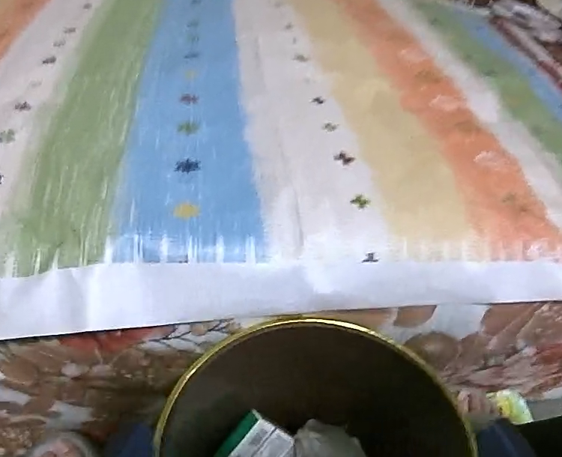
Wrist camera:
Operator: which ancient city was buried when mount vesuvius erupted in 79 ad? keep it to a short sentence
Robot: pompeii was buried by that eruption.
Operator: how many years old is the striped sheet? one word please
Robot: unknown
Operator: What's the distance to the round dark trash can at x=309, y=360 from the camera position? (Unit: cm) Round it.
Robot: Estimated at 40 cm.
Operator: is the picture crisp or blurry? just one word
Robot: blurry
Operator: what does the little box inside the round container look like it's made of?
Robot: it looks like it's made of thin cardboard.
